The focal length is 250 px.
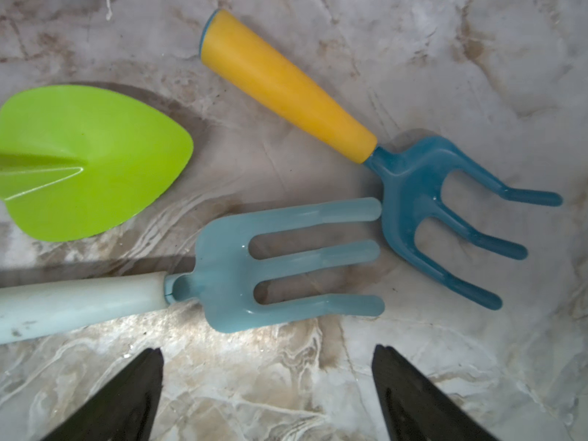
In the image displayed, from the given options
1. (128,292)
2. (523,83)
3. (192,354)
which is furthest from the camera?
(523,83)

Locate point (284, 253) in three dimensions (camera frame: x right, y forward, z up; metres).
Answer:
(-0.006, 0.150, -0.018)

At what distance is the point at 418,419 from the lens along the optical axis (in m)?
0.074

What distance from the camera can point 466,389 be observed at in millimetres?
182

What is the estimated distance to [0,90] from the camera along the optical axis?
0.112 m

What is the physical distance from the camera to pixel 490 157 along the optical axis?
0.578ft

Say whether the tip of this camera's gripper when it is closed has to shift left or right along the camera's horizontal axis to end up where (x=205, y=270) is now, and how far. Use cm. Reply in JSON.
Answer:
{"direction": "left", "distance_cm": 3.9}

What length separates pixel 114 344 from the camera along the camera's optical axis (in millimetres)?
132

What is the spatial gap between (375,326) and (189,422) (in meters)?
0.126

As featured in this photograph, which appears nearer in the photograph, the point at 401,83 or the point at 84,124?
the point at 84,124

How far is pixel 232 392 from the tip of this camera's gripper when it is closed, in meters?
0.076

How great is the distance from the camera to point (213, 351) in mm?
144

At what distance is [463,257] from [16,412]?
0.920 feet

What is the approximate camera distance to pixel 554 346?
0.195 m

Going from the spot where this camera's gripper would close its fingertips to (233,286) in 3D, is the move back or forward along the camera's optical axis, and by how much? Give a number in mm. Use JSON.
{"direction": "forward", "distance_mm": 39}

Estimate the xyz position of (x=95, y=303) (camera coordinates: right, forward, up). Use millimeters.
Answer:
(-96, 111, -38)

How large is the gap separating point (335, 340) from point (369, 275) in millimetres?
44

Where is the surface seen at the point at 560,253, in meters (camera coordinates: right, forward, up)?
(0.184, 0.192, -0.022)

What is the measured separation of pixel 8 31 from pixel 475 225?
288mm

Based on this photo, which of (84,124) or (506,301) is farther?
(506,301)

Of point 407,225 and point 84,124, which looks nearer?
point 84,124

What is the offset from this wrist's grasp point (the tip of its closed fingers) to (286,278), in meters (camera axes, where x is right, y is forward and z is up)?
(0.004, 0.056, 0.017)

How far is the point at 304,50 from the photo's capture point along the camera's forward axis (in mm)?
145

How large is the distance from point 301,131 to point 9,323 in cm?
17.2

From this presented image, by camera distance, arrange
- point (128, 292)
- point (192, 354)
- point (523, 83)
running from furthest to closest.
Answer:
1. point (523, 83)
2. point (192, 354)
3. point (128, 292)

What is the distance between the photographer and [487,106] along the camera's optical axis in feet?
0.569

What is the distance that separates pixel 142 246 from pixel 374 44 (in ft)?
0.579
